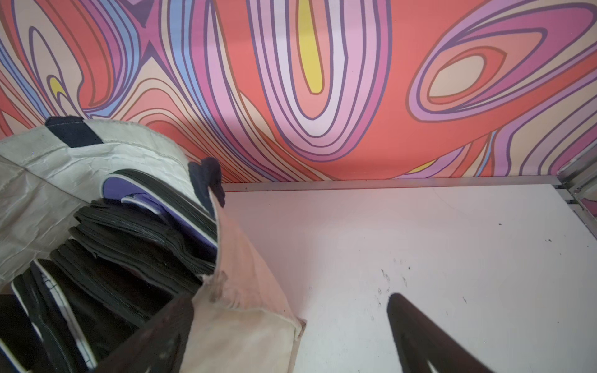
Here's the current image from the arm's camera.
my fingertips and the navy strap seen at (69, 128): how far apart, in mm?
276
